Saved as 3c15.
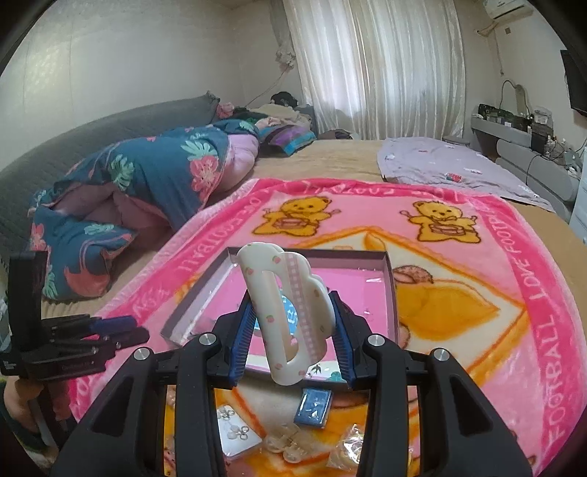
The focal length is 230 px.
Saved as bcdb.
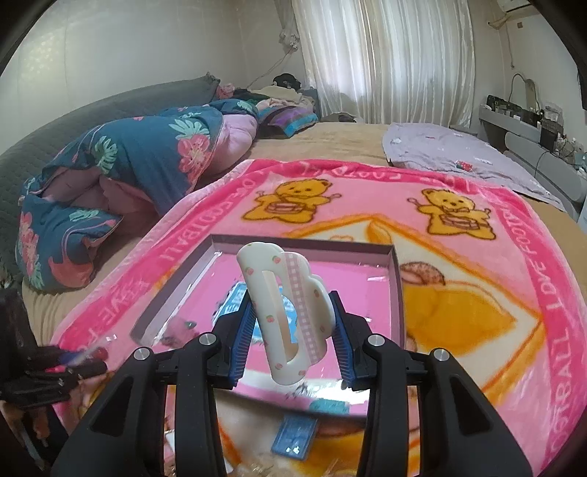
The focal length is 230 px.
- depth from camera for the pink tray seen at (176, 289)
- roughly 299mm
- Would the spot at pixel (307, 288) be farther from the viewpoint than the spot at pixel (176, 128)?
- nope
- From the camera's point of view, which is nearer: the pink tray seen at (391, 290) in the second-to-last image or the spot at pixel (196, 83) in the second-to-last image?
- the pink tray seen at (391, 290) in the second-to-last image
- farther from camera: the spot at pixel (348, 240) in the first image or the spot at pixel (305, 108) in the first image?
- the spot at pixel (305, 108) in the first image
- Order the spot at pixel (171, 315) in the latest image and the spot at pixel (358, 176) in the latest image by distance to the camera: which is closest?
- the spot at pixel (171, 315) in the latest image
